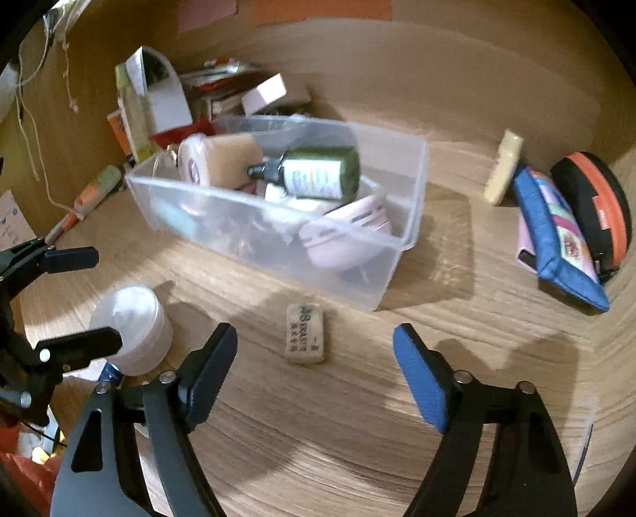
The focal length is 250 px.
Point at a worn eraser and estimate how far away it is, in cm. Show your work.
Pixel: (304, 332)
Edges: (286, 333), (324, 333)
Apparent size = 324 − 286 = 38 px
True size ≈ 2.4 cm
Distance = focal length × true size / apparent size = 250 × 2.4 / 38 = 15.8 cm
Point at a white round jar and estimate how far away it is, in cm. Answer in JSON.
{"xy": [131, 322], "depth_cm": 12.7}
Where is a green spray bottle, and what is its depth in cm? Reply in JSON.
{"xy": [318, 173], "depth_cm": 16.0}
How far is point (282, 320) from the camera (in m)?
0.167
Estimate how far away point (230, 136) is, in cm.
19.7
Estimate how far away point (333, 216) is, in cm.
14.4
